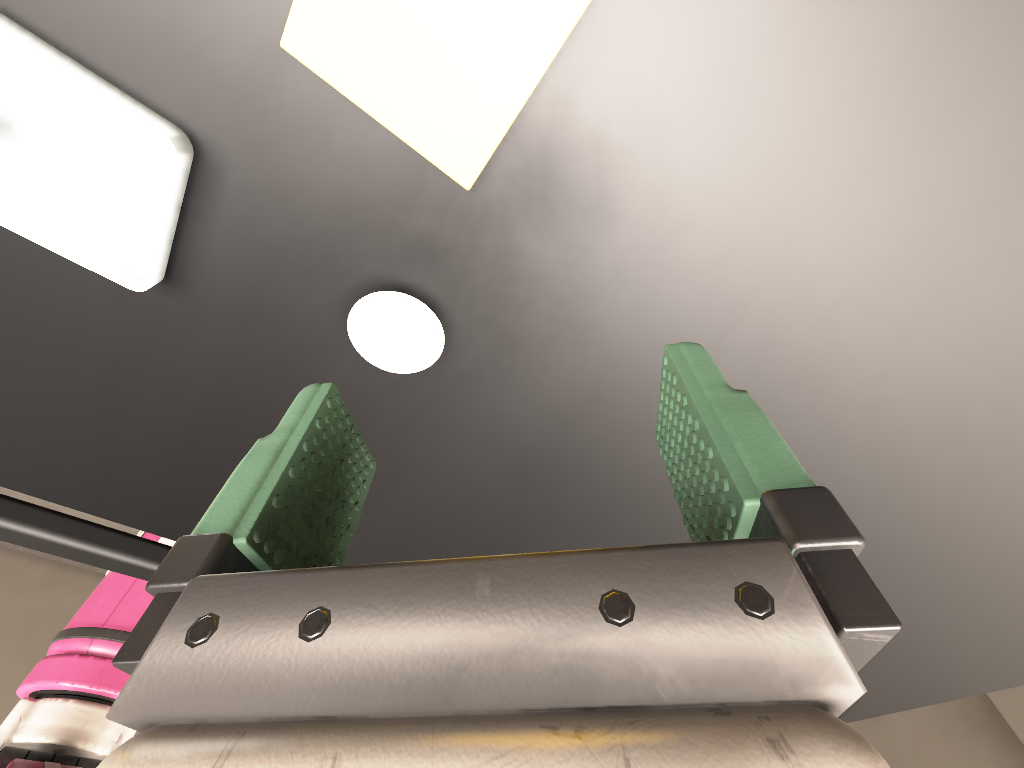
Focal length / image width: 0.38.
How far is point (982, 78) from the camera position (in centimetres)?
19.1

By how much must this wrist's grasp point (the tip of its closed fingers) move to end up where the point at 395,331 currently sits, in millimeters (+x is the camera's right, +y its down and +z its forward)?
(-69, -41, 128)

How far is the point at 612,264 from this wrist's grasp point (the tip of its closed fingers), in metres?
0.155

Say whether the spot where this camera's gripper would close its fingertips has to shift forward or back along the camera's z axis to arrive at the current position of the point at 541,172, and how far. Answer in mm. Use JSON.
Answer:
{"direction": "forward", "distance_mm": 87}

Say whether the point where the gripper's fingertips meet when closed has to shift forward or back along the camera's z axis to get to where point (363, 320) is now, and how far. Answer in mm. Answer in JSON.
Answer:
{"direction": "forward", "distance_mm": 124}

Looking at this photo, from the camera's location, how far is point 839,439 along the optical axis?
13.22 inches

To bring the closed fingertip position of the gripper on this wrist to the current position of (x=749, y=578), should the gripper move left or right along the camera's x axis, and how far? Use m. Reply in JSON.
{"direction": "right", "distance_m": 0.035}

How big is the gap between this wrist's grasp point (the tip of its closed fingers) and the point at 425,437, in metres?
0.224

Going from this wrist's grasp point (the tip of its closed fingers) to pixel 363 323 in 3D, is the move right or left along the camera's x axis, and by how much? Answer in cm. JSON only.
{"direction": "left", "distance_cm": 8.8}

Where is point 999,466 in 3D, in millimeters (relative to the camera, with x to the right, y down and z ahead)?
(409, 69, 353)

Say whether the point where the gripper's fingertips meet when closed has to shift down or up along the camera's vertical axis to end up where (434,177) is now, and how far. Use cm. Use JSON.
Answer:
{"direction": "up", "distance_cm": 11.7}

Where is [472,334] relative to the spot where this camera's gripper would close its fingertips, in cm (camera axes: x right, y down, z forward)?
(-2.4, -4.2, 14.9)

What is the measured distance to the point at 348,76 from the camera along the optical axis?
0.627 feet

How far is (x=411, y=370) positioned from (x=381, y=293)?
2.21 inches

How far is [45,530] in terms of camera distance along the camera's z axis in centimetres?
39.5

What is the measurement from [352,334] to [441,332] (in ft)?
0.183

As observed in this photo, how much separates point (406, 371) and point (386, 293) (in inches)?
2.23

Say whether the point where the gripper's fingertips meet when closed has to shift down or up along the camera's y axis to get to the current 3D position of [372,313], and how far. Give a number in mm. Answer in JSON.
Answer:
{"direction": "up", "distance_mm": 51}

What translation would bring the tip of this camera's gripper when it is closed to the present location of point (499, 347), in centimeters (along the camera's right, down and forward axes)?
(-0.6, -3.4, 15.5)

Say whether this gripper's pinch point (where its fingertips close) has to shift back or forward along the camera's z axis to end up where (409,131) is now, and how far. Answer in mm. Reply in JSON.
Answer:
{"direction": "forward", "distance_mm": 73}
